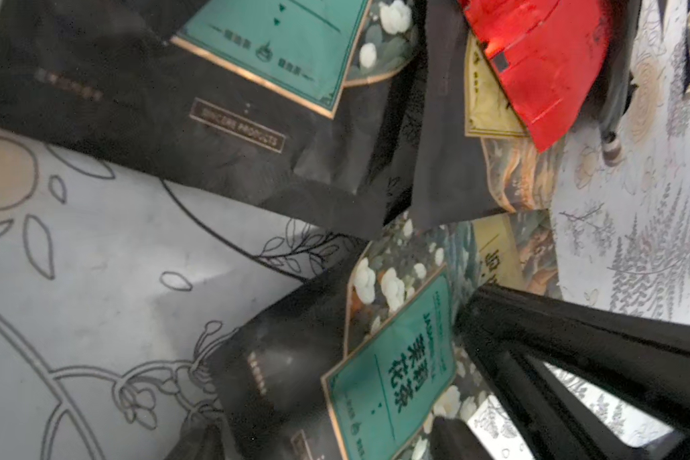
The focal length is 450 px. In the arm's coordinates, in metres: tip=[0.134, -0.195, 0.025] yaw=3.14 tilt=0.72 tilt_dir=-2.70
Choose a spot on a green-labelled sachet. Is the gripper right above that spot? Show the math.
Green-labelled sachet: pixel (392, 392)
Going straight down, the gripper lands at: (305, 427)
Error right in the picture ≈ 0.028 m
Error up in the picture ≈ -0.004 m
Picture right, in the arm's axes = (cos(yaw), sin(yaw)) = (cos(3.14), sin(3.14)) = (-1.000, 0.002)
Picture up, in the arm's axes = (-sin(yaw), cos(yaw)) = (-0.002, -1.000)
Move = error right × picture right + error up × picture up = 0.028 × (-1.000, 0.002) + (-0.004) × (-0.002, -1.000) = (-0.028, 0.004) m
Target = tip + move = (0.134, -0.195) + (-0.028, 0.004) = (0.106, -0.191) m
Length of the move = √((-0.028)² + 0.004²) = 0.028 m
Lined up (within 0.02 m)? 0.028 ≥ 0.02, so no
